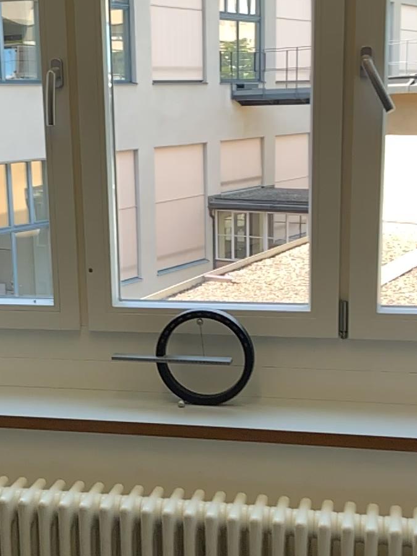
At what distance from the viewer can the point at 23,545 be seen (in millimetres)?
2119

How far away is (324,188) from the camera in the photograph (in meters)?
2.17

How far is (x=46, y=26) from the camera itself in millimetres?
2185

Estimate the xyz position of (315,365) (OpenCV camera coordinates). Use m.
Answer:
(0.25, 0.20, 2.29)

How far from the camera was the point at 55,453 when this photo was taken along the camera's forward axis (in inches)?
87.9

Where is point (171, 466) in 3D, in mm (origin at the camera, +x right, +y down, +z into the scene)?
(-82, 418, 2169)

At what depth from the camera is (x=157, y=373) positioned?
2368 mm

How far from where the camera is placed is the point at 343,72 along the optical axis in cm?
213

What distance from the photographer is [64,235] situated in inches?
89.5

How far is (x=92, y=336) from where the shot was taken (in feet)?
7.78

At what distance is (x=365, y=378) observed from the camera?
2.28 meters
